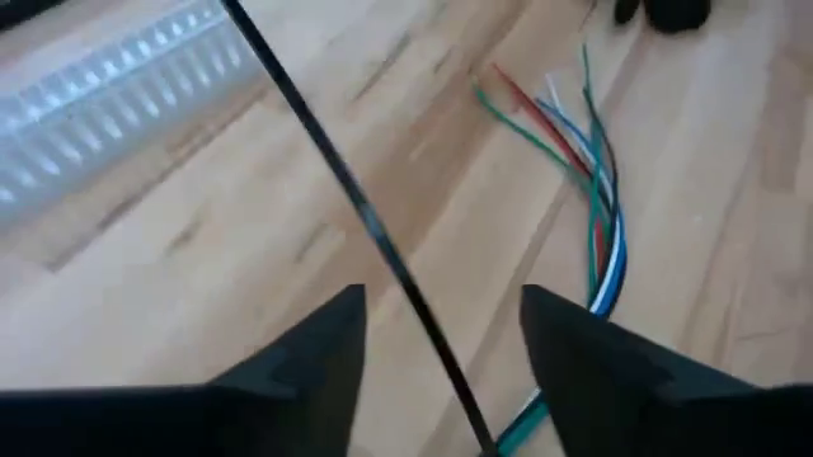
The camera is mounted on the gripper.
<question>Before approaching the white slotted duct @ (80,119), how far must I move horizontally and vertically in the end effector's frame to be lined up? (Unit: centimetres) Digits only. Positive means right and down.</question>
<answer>(-22.0, -3.5)</answer>
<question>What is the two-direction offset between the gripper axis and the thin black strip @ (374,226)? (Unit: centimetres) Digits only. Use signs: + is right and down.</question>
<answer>(-3.1, 2.1)</answer>
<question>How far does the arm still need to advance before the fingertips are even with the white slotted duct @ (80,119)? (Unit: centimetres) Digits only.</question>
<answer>17.0</answer>
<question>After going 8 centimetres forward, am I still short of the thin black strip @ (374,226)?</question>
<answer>yes</answer>
